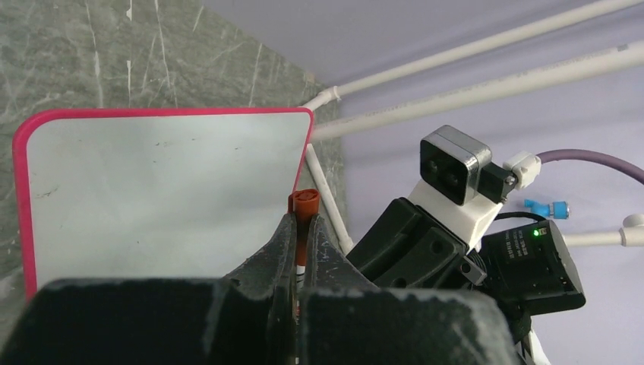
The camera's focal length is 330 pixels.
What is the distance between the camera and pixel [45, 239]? Approximately 241 millimeters
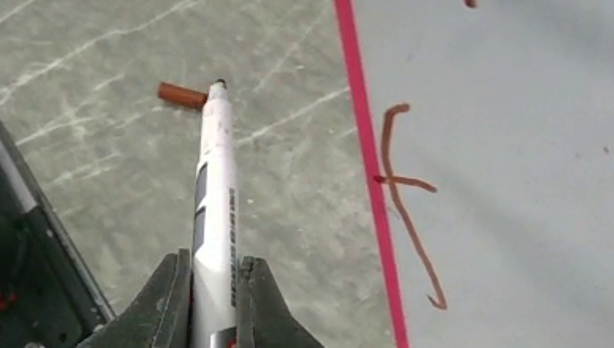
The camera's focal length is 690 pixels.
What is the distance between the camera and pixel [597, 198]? Approximately 249 millimeters
